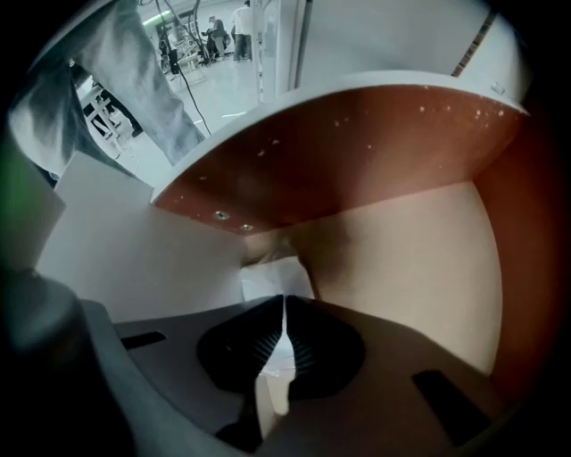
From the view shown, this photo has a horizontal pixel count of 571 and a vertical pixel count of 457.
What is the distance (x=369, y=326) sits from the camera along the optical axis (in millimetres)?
53

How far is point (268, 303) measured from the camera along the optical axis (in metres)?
0.095

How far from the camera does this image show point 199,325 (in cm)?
5.3

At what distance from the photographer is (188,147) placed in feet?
0.910

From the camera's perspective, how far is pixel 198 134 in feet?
0.905

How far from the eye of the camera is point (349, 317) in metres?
0.066

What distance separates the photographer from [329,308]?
0.265 ft
